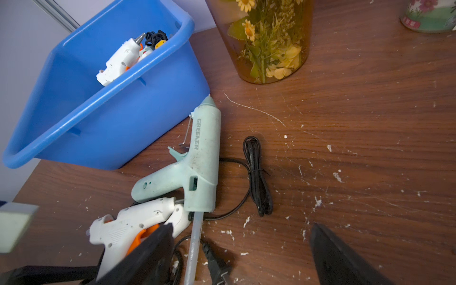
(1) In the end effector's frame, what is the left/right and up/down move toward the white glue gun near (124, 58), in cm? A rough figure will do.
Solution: 23 to the left, 9 up
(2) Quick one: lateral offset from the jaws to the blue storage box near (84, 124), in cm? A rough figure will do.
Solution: 22 to the left
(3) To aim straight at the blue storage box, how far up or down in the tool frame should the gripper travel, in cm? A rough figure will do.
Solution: 1 up
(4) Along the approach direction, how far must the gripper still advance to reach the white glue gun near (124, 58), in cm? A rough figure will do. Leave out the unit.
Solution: 29
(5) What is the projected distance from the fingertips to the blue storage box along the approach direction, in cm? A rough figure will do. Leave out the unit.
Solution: 15
